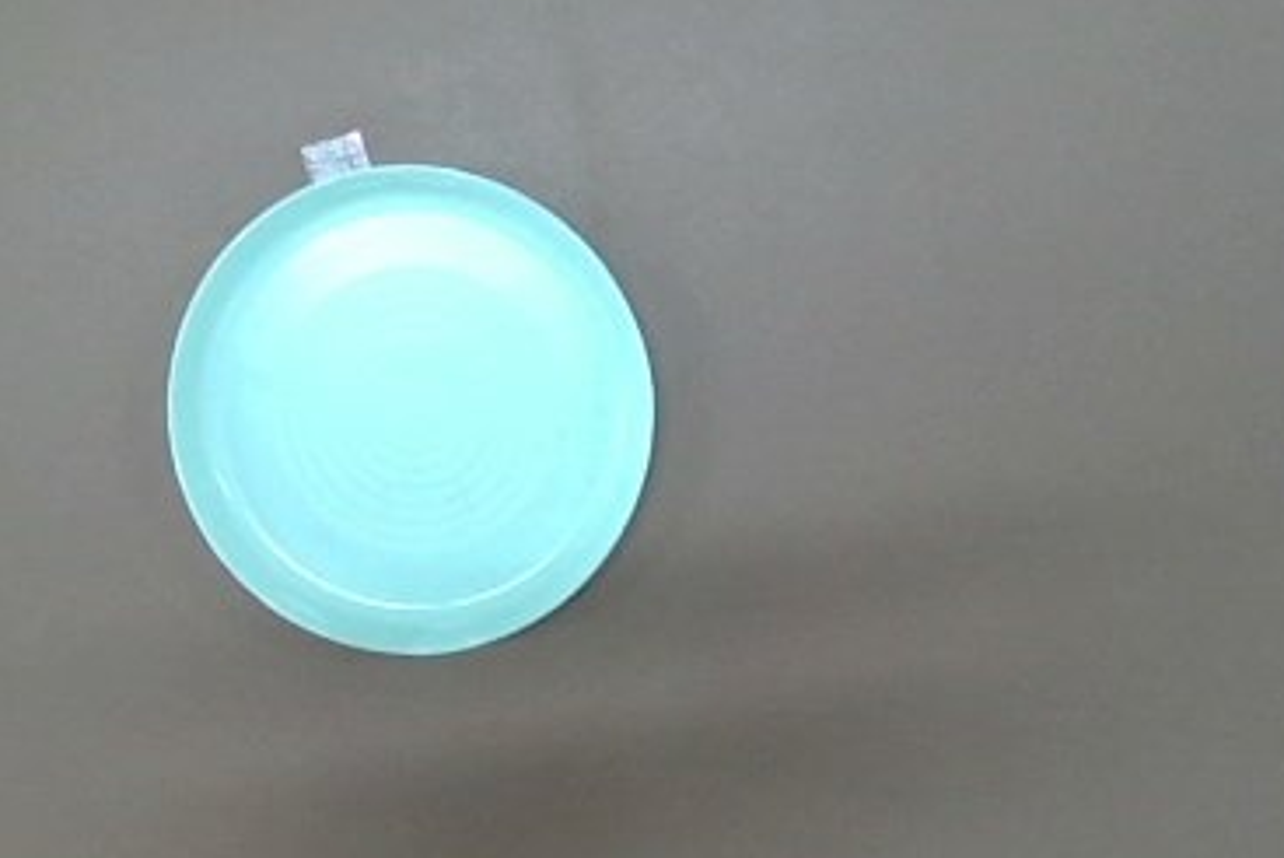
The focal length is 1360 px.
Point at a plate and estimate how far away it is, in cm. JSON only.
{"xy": [407, 365], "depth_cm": 52.2}
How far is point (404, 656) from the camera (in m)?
0.541
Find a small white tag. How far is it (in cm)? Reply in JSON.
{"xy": [337, 155], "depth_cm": 51.6}
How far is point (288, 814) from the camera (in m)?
0.552
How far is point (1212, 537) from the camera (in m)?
0.518
